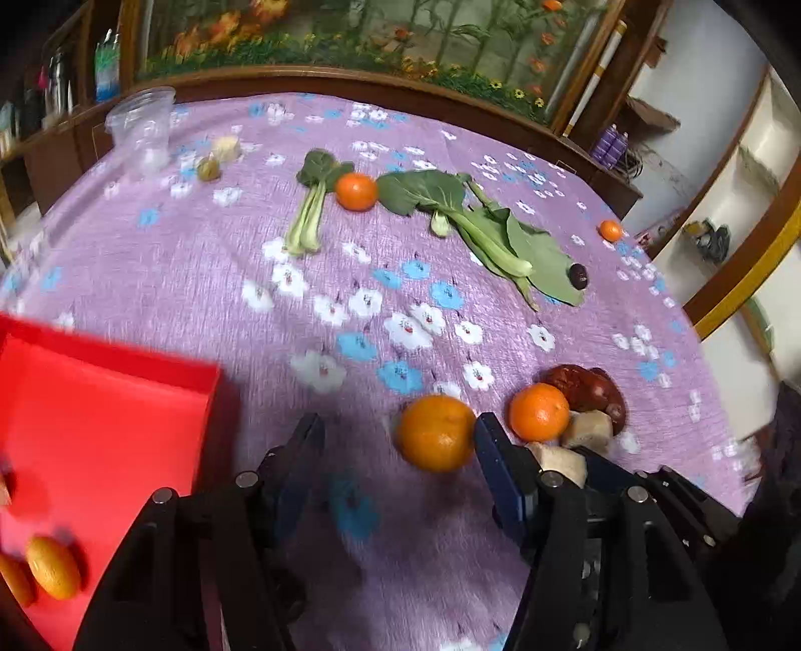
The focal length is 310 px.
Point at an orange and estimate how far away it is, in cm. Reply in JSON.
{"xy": [436, 433], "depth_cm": 11.8}
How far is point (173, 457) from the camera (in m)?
0.103
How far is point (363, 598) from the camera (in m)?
0.093
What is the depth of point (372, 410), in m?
0.144
